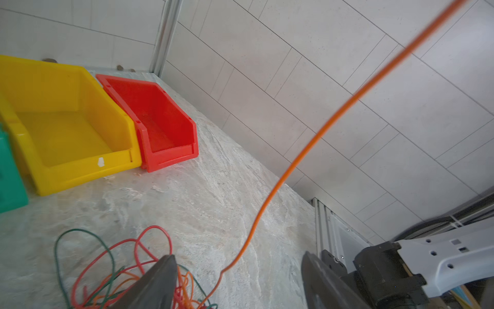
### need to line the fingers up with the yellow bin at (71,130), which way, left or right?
left

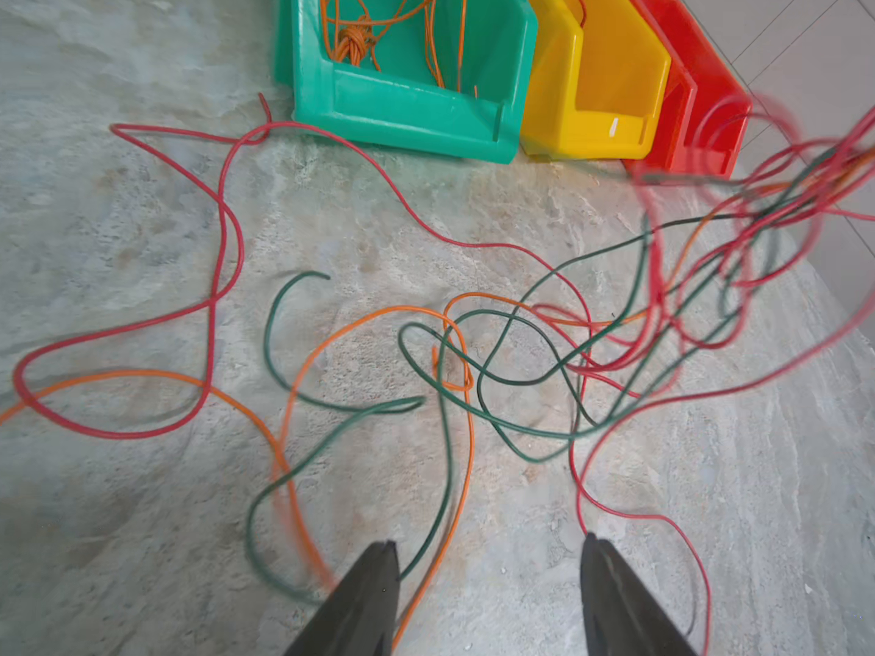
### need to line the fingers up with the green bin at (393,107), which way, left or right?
left

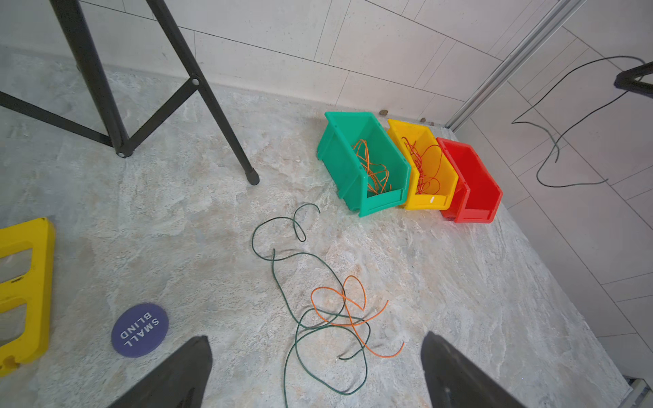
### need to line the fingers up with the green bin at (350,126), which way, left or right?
right

